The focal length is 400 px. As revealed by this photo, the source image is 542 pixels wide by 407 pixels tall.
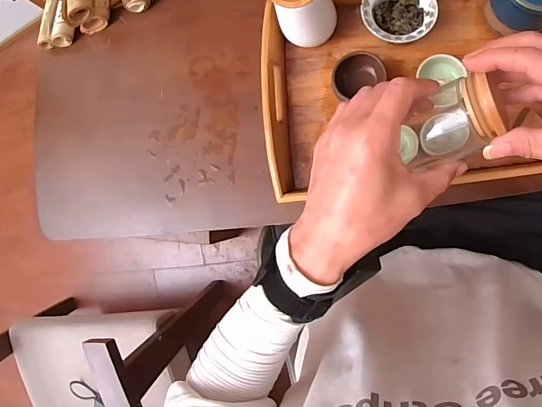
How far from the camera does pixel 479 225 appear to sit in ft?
1.57

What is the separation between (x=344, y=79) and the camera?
17.42 inches

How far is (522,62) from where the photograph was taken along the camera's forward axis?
0.19 metres

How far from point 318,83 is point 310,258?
0.26 m

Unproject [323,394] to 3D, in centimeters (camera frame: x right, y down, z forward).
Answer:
(2.9, 14.0, 27.2)

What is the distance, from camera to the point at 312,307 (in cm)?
28.8

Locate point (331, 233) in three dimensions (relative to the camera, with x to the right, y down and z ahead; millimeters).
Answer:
(40, 19, 265)

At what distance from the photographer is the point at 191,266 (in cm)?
126.8

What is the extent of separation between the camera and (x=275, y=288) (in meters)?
0.29

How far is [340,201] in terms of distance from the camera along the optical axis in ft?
0.85

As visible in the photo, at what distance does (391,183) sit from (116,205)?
0.45 metres

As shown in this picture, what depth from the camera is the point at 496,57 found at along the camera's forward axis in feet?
0.67

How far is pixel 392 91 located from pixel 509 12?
23.4cm

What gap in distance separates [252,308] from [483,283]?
0.786 feet

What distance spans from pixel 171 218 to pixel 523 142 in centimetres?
44.3

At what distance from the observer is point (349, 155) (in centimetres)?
25.3

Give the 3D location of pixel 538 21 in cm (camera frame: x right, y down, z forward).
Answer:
(27.4, -20.0, 32.8)
